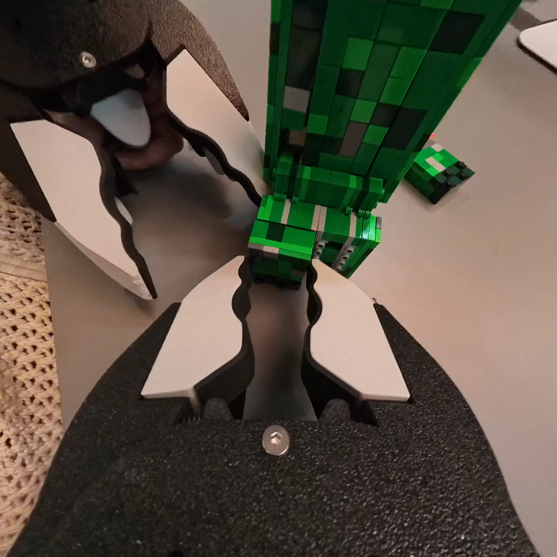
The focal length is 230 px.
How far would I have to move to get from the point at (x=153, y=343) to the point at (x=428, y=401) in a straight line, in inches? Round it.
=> 3 in.
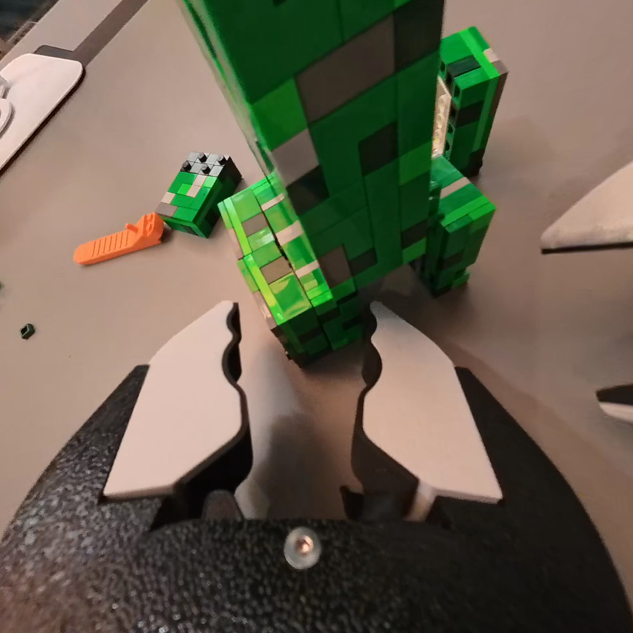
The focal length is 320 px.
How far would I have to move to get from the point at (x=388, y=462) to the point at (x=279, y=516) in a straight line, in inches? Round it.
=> 3 in.
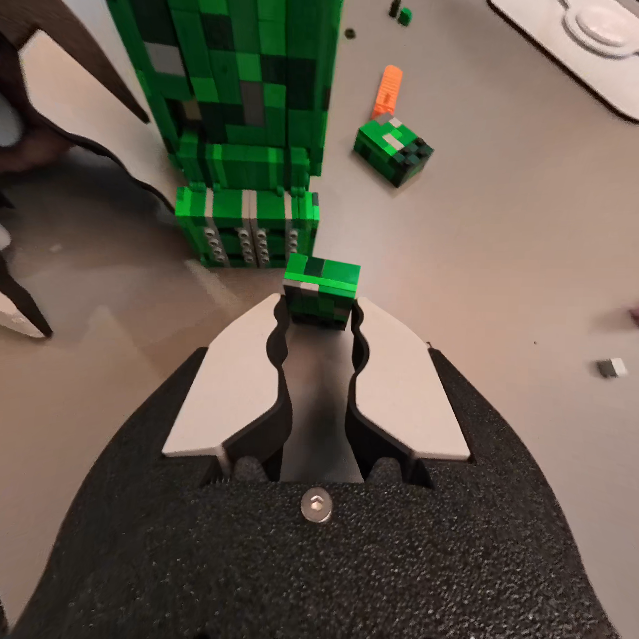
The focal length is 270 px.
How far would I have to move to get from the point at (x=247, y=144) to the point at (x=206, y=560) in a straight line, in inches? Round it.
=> 5 in.
